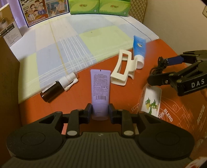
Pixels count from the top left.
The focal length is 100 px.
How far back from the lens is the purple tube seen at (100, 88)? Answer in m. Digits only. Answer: 0.166
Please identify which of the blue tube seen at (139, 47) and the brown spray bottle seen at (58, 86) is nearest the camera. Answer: brown spray bottle
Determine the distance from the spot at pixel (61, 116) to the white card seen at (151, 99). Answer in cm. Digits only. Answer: 15.7
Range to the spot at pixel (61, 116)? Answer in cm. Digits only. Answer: 8.6
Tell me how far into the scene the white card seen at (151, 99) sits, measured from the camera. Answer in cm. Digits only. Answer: 16.4
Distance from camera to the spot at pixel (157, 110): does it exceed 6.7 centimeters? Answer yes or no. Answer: Yes
